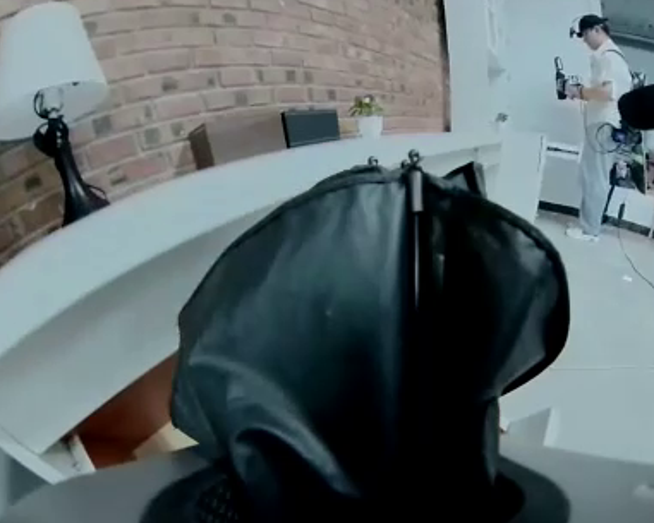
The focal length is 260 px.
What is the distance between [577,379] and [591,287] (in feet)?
2.448

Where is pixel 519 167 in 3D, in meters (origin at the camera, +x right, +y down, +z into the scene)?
(1.189, -0.646, 1.367)

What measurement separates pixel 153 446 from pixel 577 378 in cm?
117.1

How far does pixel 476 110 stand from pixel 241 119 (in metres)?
1.565

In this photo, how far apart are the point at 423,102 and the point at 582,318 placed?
143.8cm

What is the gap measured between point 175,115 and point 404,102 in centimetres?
111.1

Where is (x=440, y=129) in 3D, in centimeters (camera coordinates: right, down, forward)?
(74.1, -92.5, 160.4)

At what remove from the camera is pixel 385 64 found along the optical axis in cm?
106.6

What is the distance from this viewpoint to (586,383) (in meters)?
0.578

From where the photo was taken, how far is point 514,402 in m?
0.614

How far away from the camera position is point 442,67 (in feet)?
4.779

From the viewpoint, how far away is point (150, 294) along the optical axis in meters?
0.136

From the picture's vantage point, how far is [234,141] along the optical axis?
565 mm

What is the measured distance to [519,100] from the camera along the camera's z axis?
1934 millimetres

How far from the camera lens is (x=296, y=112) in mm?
661

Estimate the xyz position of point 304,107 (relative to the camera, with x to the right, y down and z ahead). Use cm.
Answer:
(-8.2, -52.0, 83.1)

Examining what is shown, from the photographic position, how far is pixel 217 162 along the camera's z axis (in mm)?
549
